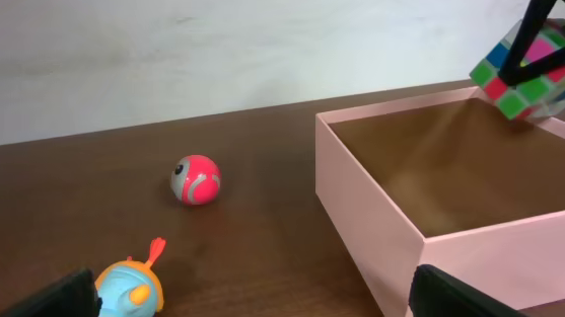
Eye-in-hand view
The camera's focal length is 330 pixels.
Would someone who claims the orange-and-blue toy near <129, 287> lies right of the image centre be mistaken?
Yes.

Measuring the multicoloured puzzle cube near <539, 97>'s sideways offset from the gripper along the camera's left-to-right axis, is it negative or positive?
Positive.

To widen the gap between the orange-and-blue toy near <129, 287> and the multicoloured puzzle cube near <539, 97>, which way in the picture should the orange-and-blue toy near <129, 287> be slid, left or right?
Left.

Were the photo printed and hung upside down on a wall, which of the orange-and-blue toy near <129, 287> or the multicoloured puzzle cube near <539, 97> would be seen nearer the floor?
The multicoloured puzzle cube.

